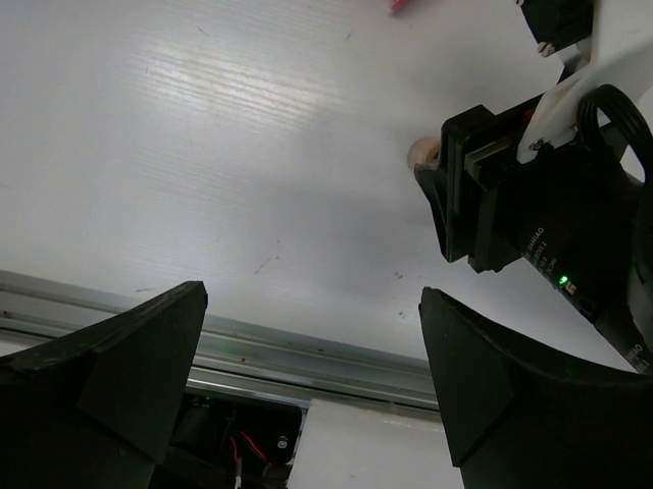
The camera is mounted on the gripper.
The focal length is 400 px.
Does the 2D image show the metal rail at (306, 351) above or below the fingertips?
below

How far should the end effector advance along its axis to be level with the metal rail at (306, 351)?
about 9.5 cm

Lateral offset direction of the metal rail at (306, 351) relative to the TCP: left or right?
left

